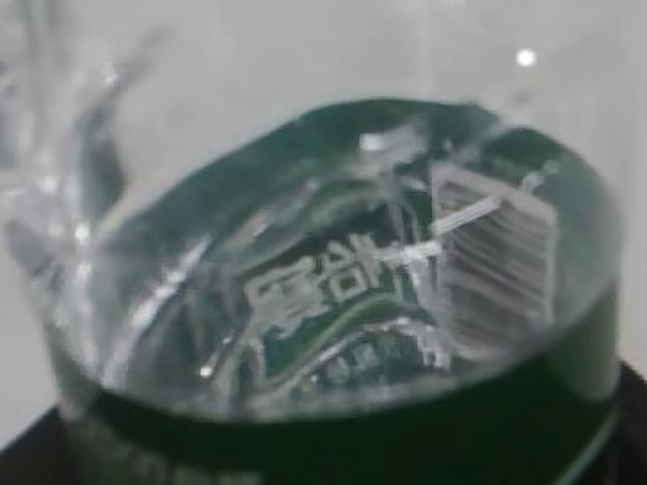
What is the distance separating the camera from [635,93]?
354mm

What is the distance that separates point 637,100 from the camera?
13.95 inches

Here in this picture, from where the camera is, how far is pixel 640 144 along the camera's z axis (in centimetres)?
35.5

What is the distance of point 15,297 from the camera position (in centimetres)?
34.9

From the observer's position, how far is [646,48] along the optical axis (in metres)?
0.352

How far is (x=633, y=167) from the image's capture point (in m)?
0.356

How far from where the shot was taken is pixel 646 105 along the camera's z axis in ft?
1.159
